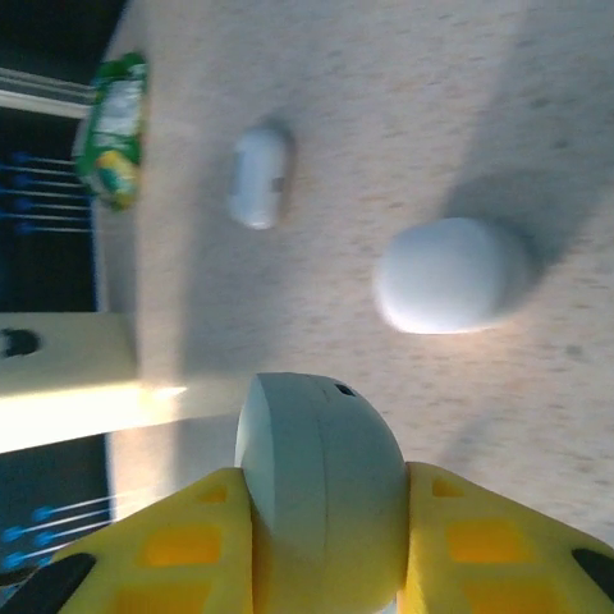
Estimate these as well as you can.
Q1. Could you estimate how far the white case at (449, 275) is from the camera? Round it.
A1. 17 centimeters

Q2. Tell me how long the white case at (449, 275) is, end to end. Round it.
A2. 6 centimeters

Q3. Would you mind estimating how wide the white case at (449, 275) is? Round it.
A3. 4 centimeters

